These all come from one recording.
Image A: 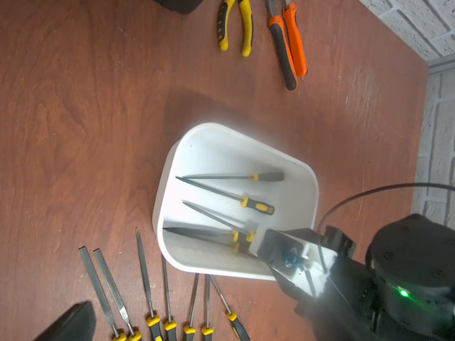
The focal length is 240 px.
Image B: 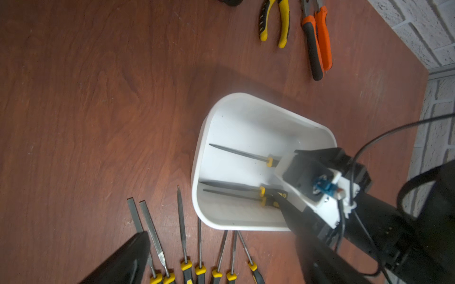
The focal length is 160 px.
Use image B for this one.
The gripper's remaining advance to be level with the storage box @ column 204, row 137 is 10.7 cm.
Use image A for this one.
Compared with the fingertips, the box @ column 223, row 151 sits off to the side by 2.7 cm right.
